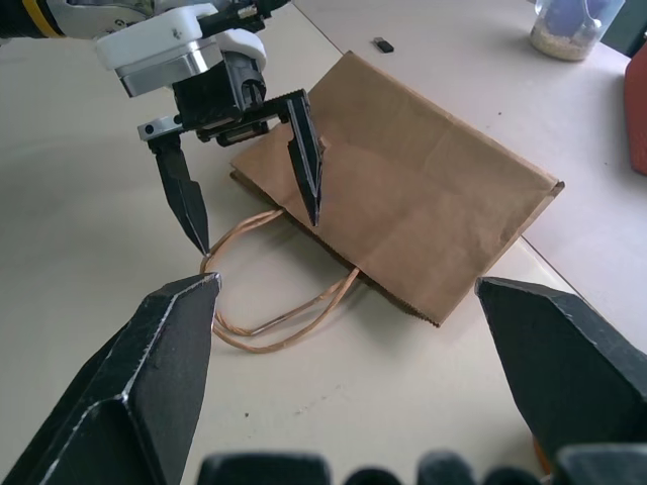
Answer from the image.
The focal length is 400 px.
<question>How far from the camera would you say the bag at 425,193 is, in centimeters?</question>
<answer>29 cm.</answer>
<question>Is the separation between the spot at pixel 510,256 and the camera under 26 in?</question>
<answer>Yes.</answer>
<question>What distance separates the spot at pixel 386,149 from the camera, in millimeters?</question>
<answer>307 mm.</answer>
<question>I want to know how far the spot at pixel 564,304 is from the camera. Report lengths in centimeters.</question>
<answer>7 cm.</answer>
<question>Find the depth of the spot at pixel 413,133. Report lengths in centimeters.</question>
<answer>31 cm.</answer>
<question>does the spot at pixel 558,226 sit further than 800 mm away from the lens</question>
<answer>No.</answer>
